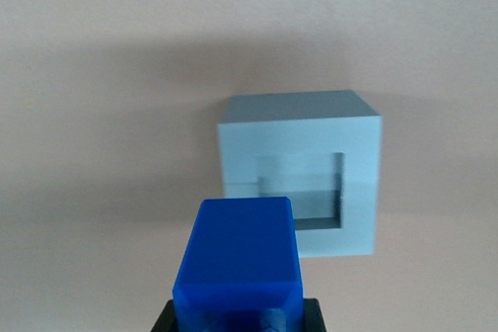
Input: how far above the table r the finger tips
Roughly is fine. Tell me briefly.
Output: The drop is 6 inches.
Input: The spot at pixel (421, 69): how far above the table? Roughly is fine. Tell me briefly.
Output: Its height is 0 inches.
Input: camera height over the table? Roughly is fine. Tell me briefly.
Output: It's 11 inches up.
